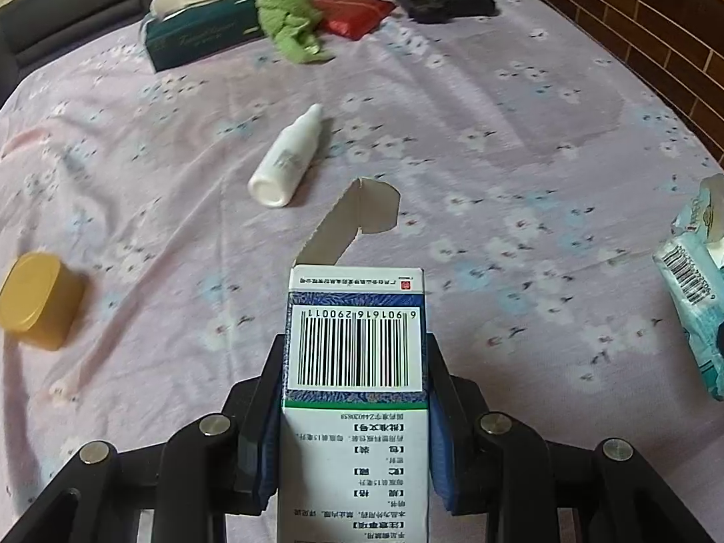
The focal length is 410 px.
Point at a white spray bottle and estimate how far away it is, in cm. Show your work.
Position in the image: (289, 160)
Opposite edges: (272, 144), (310, 165)
Size in the image = √((310 − 272)² + (165 − 144)²) = 43 px
Physical size ≈ 3.0 cm
Distance from the camera = focal length × physical size / size in the image = 410 × 3.0 / 43 = 28.6 cm
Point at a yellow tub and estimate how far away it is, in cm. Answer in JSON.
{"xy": [39, 303], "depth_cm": 20.6}
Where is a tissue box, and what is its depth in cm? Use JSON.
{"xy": [202, 27], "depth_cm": 40.4}
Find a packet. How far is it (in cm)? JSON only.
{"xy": [705, 303], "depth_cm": 11.1}
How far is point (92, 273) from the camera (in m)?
0.255
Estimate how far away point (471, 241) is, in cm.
24.3
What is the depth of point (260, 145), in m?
0.311
